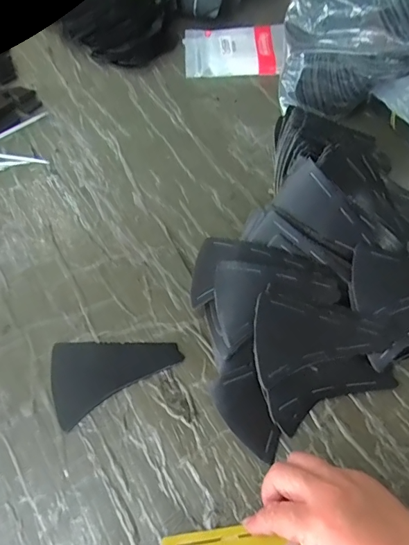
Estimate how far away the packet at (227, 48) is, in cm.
70.2
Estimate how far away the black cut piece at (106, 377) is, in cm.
42.1
